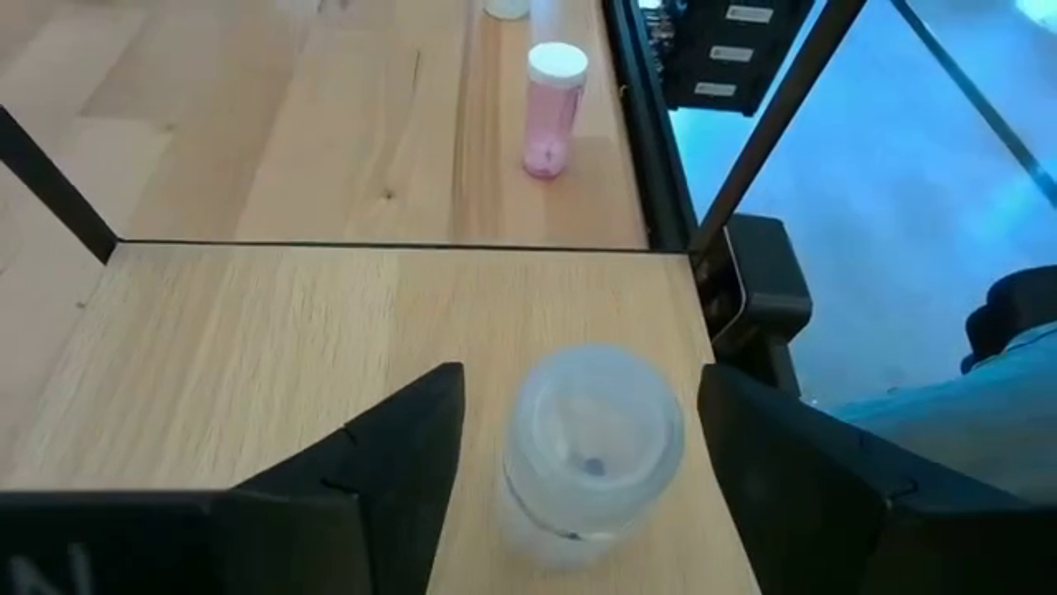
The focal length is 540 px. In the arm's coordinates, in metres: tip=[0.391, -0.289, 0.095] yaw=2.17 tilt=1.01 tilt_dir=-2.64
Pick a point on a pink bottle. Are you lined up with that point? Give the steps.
Pink bottle: at (554, 113)
Where the gripper would land if lowered straight down: (582, 396)
Offset right in the image ≈ 0.005 m (measured parallel to the ground, though from here the point appears left of the landing spot)
Offset up in the image ≈ 0.169 m
Image right, in the arm's axes = (cos(yaw), sin(yaw)) = (cos(2.17), sin(2.17)) = (-0.564, 0.826)
Image up, in the arm's axes = (-sin(yaw), cos(yaw)) = (-0.826, -0.564)
Move = offset right × image right + offset up × image up = 0.005 × (-0.564, 0.826) + 0.169 × (-0.826, -0.564) = (-0.142, -0.091) m
Target = tip + move = (0.391, -0.289) + (-0.142, -0.091) = (0.249, -0.380) m
Distance to move = √((-0.142)² + (-0.091)²) = 0.169 m
Lined up (within 0.02 m)? 0.169 ≥ 0.02, so no
